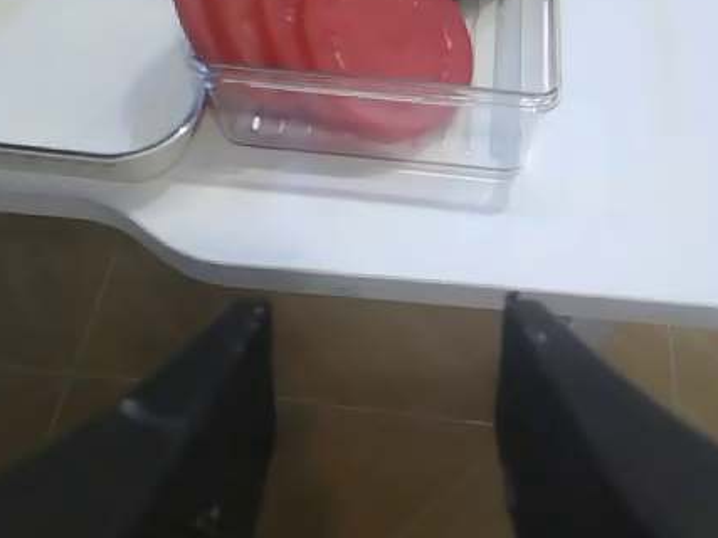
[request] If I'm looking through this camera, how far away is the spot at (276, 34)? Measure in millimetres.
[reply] 293mm.
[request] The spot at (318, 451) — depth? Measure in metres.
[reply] 1.06m.
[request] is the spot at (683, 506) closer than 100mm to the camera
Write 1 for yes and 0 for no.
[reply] 1
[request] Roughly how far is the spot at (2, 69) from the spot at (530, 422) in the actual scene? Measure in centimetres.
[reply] 32cm.
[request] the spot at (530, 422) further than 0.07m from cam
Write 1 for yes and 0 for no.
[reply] 1
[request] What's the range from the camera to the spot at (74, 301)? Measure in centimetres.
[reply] 117cm.
